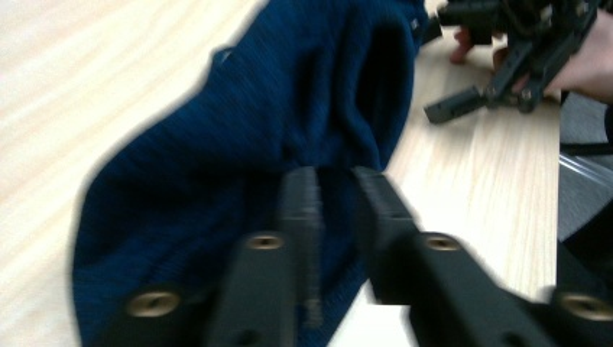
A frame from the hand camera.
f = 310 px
Given 310 millimetres, is the cloth located at column 217, row 166 nearer the camera than that? Answer yes or no.
Yes
What's the depth to the spot at column 568, row 31 in mm? Just the number.
217
What's the camera depth reading for the spot at column 138, row 237 in mm? Just the number.
159
The spot at column 431, row 99 nearer to the lens than the spot at column 151, row 295? Answer yes or no.
No
how far apart the cloth located at column 217, row 166 and the spot at column 568, row 31
Answer in mm. Just the number.
254
At what distance from the camera does the spot at column 365, row 180 appear in mm? Just the number.
103
Say which is more distant from the camera: the spot at column 106, row 291 or the spot at column 29, row 140.
spot at column 29, row 140
distance the spot at column 29, row 140 and the spot at column 431, row 99
Answer in mm. Just the number.
303
